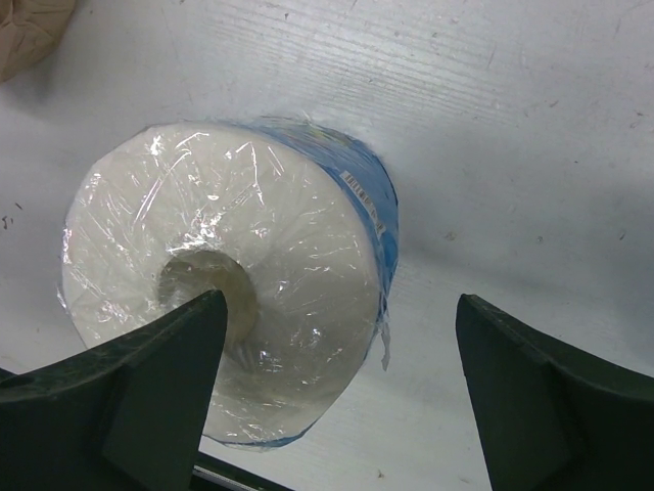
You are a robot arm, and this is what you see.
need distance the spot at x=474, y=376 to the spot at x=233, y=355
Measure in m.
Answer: Around 0.076 metres, point to point.
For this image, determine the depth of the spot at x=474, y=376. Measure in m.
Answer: The camera is 0.126 metres from the spot at x=474, y=376.
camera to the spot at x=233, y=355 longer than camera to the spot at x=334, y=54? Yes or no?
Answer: no
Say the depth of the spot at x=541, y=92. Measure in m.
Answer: I'd say 0.200 metres.
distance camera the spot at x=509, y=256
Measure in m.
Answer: About 0.222 metres from the camera.
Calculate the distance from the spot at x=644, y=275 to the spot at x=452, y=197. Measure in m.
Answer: My estimate is 0.102 metres.
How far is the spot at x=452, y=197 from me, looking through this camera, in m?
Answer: I'd estimate 0.221 metres.
